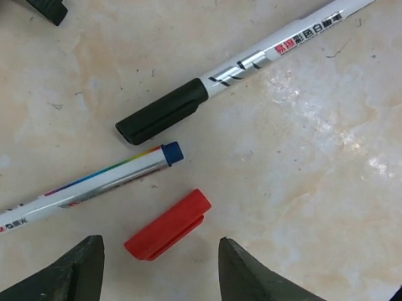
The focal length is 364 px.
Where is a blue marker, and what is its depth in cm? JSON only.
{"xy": [39, 205], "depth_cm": 16.3}
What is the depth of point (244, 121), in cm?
16.4
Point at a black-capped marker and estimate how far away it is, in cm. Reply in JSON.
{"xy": [232, 76], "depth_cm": 15.3}
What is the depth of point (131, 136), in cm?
15.7
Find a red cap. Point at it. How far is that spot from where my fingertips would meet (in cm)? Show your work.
Where the fingertips would meet: pixel (157, 248), depth ≈ 14.9 cm
Red cap: pixel (168, 224), depth ≈ 16.4 cm
Forward = object depth - fingertip depth = 16.4 - 14.9 = 1.5 cm
Right of the fingertips ≈ 0.5 cm
Down from the fingertips ≈ -0.9 cm
Straight-line distance = √(forward² + right² + down²) = √(1.5² + 0.5² + (-0.9)²) = 1.8 cm
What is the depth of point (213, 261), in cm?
17.1
